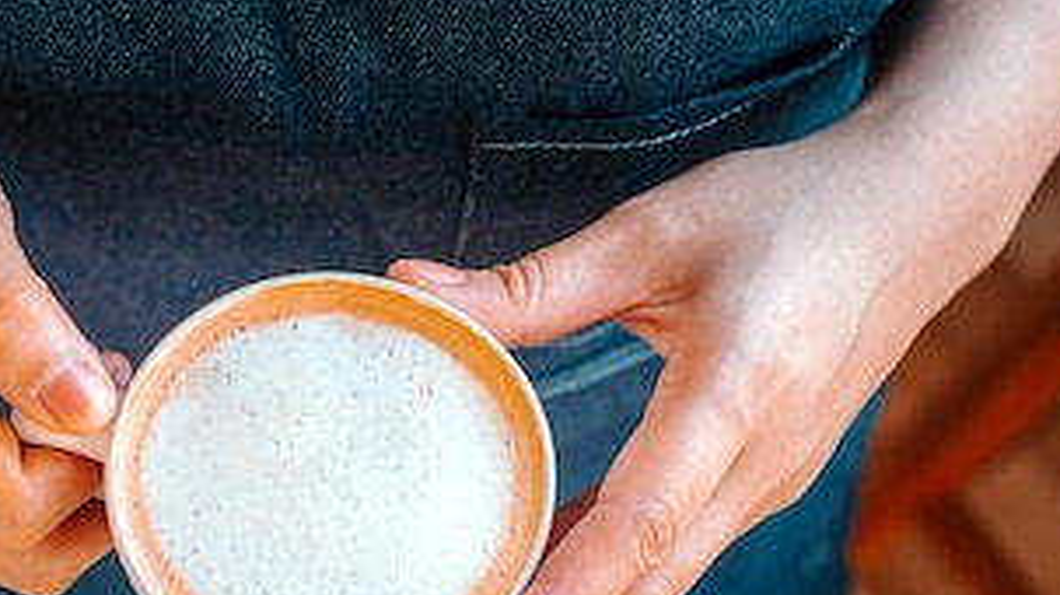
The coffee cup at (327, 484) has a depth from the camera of 70.7 centimetres.
